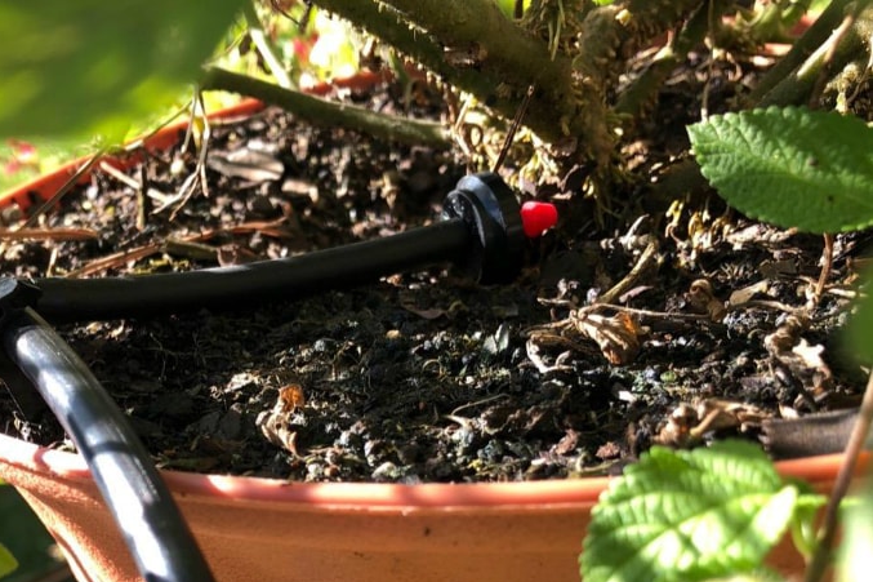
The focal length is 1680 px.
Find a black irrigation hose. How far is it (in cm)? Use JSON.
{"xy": [316, 271], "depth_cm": 63.5}
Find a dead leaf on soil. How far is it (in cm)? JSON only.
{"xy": [707, 420], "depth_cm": 49.9}
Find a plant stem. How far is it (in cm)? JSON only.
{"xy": [329, 111], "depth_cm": 76.9}
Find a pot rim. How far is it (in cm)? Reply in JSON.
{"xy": [235, 483], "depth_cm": 49.9}
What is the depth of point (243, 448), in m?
0.563
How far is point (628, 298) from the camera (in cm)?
61.6
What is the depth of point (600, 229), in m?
0.679
